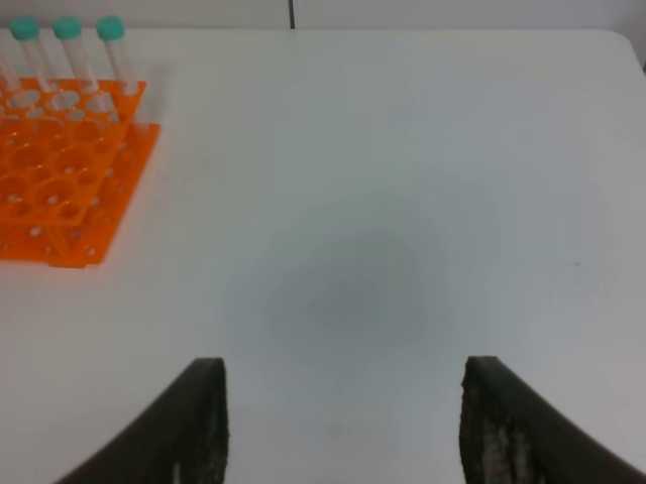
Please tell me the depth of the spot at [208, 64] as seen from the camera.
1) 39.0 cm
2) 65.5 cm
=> 2
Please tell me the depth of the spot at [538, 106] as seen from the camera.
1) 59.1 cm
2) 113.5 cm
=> 1
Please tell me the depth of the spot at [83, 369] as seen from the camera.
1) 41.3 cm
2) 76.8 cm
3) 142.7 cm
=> 1
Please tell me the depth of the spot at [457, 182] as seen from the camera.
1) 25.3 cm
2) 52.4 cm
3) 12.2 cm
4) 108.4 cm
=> 2
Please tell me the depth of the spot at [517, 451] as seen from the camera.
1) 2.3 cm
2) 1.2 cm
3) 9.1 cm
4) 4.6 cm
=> 3
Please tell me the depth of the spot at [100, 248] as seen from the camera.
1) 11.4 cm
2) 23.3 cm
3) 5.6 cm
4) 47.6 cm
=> 4
